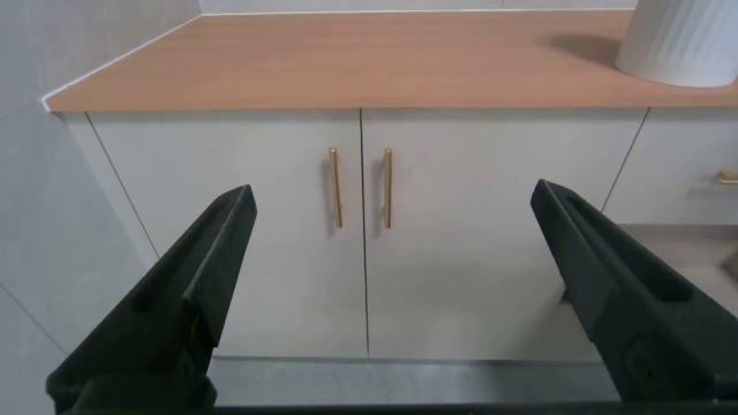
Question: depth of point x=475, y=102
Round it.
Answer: 51 centimeters

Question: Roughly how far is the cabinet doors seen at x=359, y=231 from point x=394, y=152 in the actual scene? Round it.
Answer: 17 centimeters

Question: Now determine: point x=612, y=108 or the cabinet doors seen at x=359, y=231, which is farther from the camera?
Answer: the cabinet doors seen at x=359, y=231

